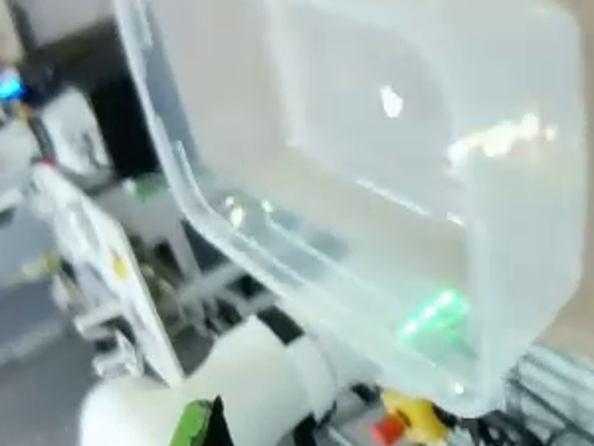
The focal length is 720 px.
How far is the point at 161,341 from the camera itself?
1761 millimetres

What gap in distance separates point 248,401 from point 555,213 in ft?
1.244

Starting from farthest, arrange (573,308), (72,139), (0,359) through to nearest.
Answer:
(0,359) > (72,139) > (573,308)

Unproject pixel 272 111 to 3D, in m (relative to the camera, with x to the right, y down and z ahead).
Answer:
(-0.021, -0.090, 0.584)

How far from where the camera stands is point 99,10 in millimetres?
2810

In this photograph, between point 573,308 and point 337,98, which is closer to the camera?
point 573,308

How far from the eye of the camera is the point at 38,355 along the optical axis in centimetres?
541.7

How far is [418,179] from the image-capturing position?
45.6 centimetres

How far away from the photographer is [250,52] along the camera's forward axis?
1.872 ft

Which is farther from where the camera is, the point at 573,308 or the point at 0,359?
the point at 0,359

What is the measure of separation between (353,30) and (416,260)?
164 mm

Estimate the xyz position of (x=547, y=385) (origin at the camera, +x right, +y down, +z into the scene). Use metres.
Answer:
(0.242, 0.160, 0.660)

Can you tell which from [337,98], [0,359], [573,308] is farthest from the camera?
[0,359]

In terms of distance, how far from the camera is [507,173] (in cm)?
27.9

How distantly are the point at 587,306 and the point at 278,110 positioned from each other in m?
0.299

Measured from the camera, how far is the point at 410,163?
45.4 centimetres

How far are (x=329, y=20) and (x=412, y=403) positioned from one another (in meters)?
0.541

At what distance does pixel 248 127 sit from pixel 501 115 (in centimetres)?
39.4

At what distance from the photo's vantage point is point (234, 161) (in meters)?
0.698

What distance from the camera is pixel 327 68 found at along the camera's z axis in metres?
0.484

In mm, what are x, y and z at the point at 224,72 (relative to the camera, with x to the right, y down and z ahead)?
(-66, -132, 626)

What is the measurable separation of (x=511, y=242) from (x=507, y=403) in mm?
476

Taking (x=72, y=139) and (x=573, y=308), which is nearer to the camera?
(x=573, y=308)
